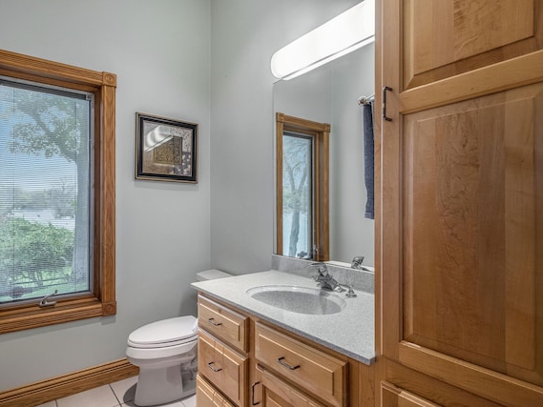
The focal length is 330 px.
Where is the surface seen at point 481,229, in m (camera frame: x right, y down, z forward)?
(0.46, 0.06, 0.73)

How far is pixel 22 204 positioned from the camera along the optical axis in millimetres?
2096

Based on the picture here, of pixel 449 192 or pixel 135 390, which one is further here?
pixel 135 390

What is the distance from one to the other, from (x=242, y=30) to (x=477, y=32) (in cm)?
199

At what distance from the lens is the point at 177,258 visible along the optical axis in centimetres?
263

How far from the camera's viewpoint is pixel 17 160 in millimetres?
2078

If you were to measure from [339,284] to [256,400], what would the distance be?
2.09 ft

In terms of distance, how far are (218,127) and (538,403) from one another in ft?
8.13

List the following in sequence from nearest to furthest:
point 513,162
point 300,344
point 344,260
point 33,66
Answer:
point 513,162
point 300,344
point 344,260
point 33,66

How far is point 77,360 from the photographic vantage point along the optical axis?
2201mm

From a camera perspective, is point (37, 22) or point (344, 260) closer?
point (344, 260)

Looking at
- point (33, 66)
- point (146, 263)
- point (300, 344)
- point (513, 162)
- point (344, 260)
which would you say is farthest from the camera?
point (146, 263)

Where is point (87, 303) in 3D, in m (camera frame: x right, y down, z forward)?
(-1.30, 0.70, 2.27)

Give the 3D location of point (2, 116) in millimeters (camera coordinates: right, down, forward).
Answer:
(-1705, -550, 2029)

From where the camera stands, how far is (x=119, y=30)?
2.37 meters

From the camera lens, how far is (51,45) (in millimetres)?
2112

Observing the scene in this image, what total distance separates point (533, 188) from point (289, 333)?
2.75 ft

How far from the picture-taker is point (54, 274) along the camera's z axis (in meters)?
2.21

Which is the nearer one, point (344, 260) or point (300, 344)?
point (300, 344)

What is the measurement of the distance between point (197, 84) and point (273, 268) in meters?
1.68

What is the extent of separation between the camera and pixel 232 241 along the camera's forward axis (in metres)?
2.51

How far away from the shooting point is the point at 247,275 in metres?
1.93

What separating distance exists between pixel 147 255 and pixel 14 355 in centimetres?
97
